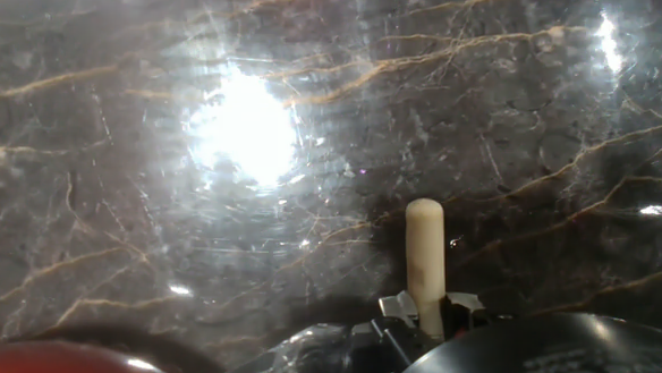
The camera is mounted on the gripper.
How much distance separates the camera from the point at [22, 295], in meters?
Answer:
0.233 meters
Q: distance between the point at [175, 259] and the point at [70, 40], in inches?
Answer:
4.2 inches
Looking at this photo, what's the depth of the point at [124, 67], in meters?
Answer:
0.232 meters
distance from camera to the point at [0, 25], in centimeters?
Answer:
23.0 centimeters
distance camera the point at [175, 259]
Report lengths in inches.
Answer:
9.3 inches
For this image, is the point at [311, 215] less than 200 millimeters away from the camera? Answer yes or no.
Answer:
no
